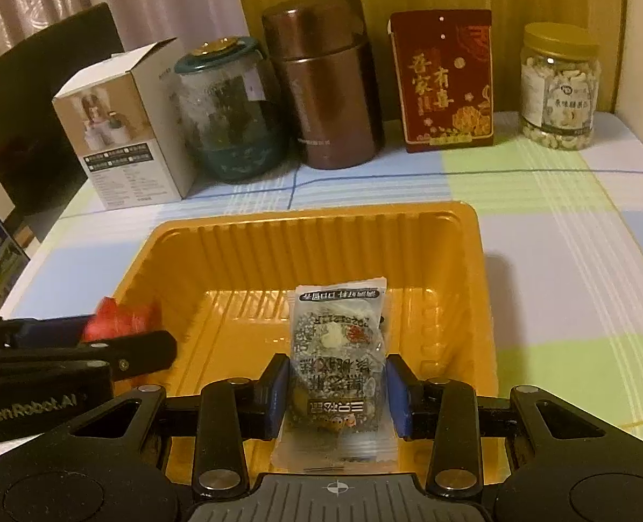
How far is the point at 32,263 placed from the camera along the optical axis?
0.467m

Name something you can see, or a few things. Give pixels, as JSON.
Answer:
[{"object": "clear snack packet", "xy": [338, 358]}]

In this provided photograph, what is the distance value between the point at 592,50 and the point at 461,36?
15.6 cm

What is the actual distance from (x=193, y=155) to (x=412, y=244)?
320 millimetres

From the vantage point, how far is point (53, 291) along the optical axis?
0.411 m

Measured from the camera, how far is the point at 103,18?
68.4 cm

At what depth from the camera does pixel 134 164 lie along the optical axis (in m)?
0.448

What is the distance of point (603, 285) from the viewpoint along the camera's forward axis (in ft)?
0.890

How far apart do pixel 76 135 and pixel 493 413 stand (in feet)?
1.711

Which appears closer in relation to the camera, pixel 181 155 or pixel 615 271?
pixel 615 271

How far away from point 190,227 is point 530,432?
314 millimetres

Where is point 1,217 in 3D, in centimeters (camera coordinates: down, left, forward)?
(-10.5, 75.2, 72.2)

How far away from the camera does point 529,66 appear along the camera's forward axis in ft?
1.242

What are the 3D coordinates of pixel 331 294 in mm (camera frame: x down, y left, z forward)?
(13, -4, 156)

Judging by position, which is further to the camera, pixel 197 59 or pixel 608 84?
pixel 608 84

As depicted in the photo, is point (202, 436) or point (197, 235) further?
point (197, 235)

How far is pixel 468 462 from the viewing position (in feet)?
0.199

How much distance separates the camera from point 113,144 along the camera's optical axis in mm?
428
